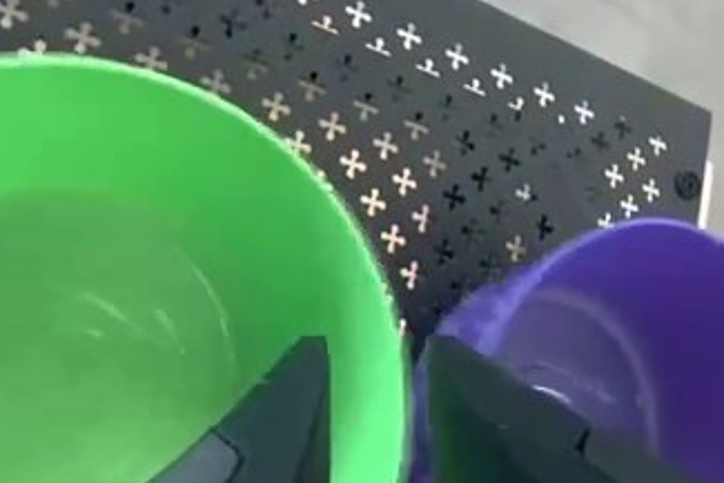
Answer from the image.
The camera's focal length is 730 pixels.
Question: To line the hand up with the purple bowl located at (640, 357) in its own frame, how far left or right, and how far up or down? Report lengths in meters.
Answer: right 0.08 meters, down 0.05 meters

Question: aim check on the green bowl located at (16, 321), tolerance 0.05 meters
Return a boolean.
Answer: false

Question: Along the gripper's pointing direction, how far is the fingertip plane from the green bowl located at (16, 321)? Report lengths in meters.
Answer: 0.03 meters

